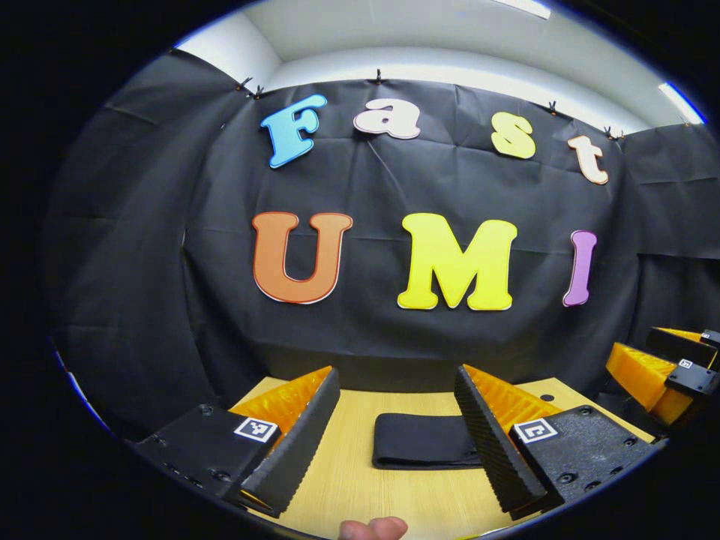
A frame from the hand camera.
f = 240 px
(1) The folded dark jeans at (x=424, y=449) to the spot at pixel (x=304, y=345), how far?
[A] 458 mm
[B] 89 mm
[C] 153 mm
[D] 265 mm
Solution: A
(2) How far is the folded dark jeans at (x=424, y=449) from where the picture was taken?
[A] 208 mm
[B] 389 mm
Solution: B
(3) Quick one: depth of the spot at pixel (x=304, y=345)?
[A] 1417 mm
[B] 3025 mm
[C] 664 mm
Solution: C
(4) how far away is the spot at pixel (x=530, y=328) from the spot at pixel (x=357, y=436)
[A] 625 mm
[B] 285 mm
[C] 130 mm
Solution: A
